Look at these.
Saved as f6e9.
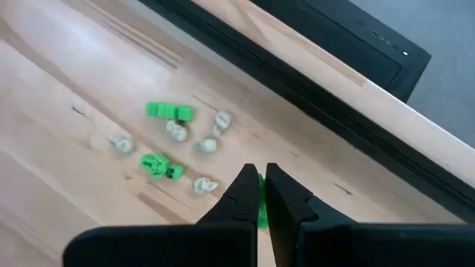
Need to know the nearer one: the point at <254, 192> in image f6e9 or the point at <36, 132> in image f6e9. the point at <254, 192> in image f6e9
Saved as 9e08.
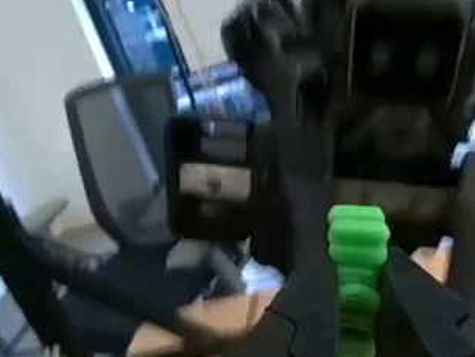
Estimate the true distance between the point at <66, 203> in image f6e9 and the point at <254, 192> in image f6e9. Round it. 22 centimeters
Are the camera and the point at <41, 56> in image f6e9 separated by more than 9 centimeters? yep
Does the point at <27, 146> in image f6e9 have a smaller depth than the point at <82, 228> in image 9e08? yep
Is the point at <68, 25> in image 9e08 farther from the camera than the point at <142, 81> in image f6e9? yep
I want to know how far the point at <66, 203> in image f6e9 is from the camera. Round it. 22 centimeters
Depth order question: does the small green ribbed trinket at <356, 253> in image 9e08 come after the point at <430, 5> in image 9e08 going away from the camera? nope
